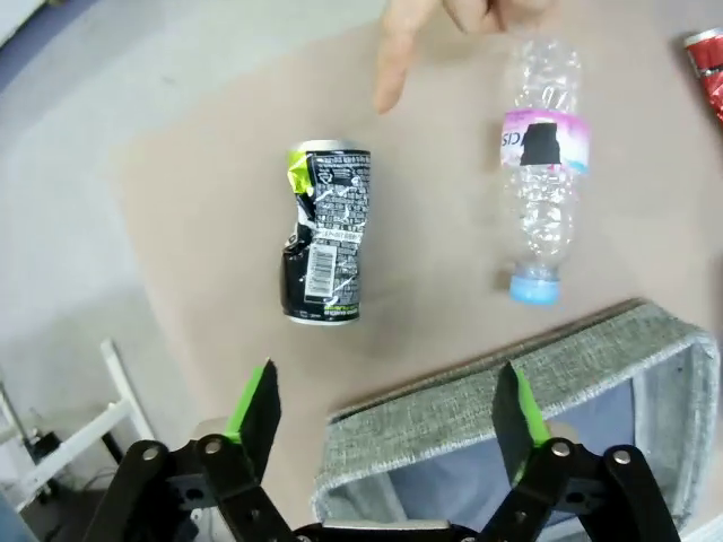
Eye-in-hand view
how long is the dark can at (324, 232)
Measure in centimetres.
11 centimetres
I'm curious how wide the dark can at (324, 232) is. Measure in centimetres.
4 centimetres
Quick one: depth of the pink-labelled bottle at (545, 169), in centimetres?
21 centimetres
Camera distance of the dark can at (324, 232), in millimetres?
238 millimetres
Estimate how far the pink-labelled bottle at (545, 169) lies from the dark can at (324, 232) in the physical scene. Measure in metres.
0.13 metres
